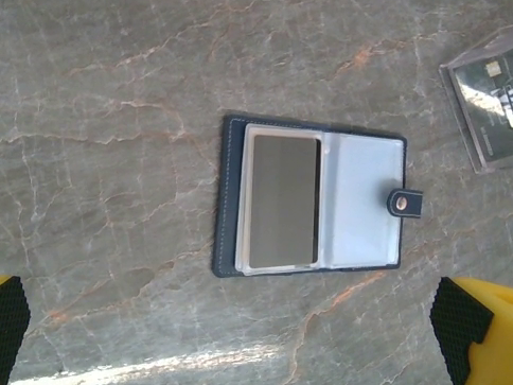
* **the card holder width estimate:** 4.0 inches
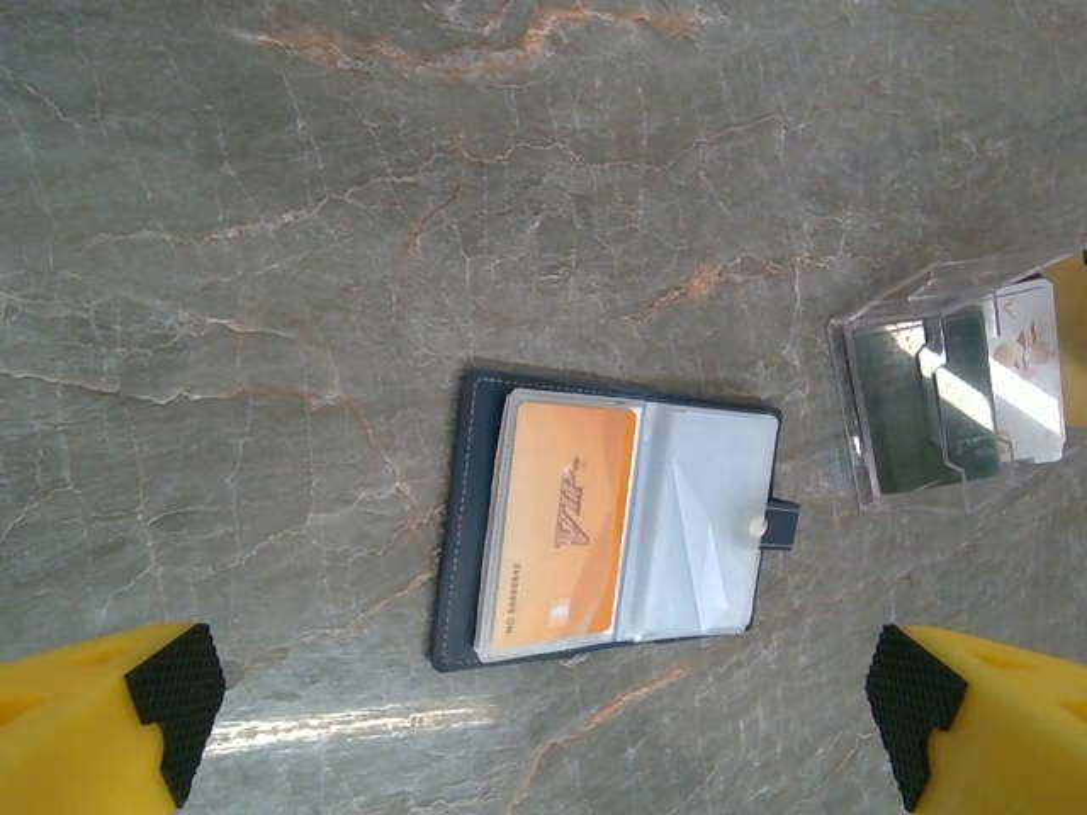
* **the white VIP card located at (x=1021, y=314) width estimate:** 1.2 inches
